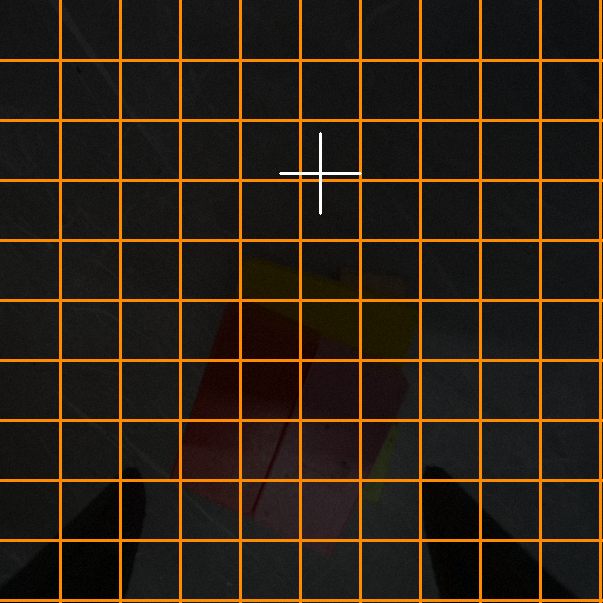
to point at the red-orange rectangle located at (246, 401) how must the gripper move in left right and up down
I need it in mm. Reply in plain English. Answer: Depth aside, aligning with the red-orange rectangle located at (246, 401) needs a move of 10 mm left and 12 mm up.
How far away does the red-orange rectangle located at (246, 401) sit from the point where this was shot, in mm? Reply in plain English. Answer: The red-orange rectangle located at (246, 401) appears at a camera distance of 105 mm.
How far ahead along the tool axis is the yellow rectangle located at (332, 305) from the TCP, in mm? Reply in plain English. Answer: Along the tool axis, the yellow rectangle located at (332, 305) sits beyond the tool tip by 36 mm.
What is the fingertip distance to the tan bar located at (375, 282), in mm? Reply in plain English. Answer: The gap between the jaw tips and the tan bar located at (375, 282) is about 71 mm.
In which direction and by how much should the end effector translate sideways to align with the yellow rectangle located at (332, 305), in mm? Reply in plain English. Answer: The arm's lateral step to align the jaws with the yellow rectangle located at (332, 305) is 18 mm right.
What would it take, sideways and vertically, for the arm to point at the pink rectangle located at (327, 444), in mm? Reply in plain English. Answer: The sideways and vertical offset from the gripper's axis to the pink rectangle located at (327, 444) is 15 mm right and 2 mm up.
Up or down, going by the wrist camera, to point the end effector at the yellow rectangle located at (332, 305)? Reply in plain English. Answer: To be aimed dead at the yellow rectangle located at (332, 305), I should move in my camera view up.
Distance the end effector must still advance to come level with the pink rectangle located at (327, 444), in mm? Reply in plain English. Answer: The remaining forward travel before the fingers are even with the pink rectangle located at (327, 444) is 11 mm.
